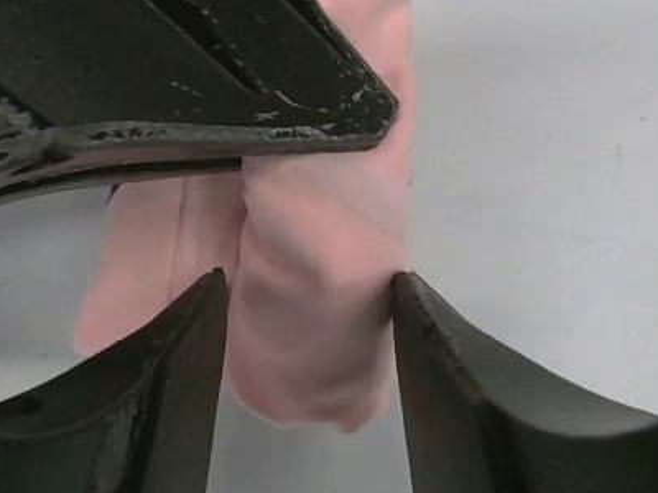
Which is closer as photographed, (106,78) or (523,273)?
(106,78)

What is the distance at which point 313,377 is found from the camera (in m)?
0.153

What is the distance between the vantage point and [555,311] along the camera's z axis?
0.164m

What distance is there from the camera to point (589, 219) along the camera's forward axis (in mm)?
161

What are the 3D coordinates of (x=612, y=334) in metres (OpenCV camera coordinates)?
(0.071, 0.022, 0.162)

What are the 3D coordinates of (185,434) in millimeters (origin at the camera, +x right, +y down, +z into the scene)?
(-23, 30, 102)

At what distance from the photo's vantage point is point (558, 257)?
163 mm

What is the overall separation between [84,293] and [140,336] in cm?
9.5

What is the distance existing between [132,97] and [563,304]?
4.60 inches

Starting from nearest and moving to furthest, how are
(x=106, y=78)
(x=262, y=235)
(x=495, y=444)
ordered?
(x=495, y=444)
(x=106, y=78)
(x=262, y=235)

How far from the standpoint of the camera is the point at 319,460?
0.180 meters

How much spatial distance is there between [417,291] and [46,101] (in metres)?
0.076

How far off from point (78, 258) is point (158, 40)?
10.4cm

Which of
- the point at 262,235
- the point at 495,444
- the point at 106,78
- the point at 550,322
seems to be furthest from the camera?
the point at 550,322

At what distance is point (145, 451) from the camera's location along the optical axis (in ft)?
0.259

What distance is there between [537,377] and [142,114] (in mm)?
71

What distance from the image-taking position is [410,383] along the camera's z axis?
0.412ft

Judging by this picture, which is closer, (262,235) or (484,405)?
(484,405)

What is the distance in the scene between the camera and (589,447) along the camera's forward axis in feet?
0.148

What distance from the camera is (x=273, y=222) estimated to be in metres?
0.140

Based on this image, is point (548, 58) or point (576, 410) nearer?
point (576, 410)

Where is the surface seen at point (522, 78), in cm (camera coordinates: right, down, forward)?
(4.9, -4.3, 16.1)
